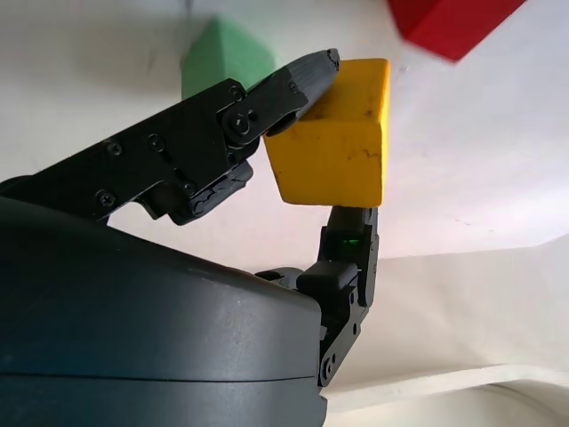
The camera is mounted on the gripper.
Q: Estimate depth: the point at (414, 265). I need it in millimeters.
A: I'd estimate 820 mm.
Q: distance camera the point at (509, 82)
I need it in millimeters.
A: That's 295 mm.
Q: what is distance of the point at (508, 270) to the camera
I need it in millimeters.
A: Estimated at 868 mm.
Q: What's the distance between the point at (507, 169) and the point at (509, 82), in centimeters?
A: They're about 18.3 cm apart.
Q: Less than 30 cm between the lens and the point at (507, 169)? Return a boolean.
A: false
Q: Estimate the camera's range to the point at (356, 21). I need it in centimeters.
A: About 21.9 cm.
